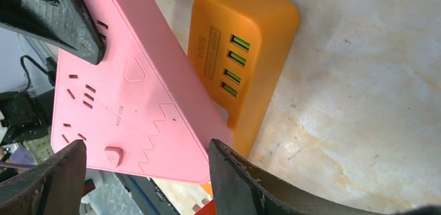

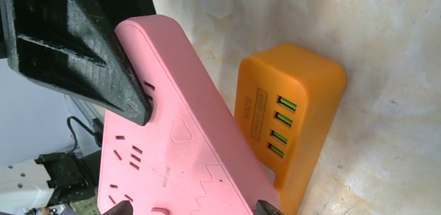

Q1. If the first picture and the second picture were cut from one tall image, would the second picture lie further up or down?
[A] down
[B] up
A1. B

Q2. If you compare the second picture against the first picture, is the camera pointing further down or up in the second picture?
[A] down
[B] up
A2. B

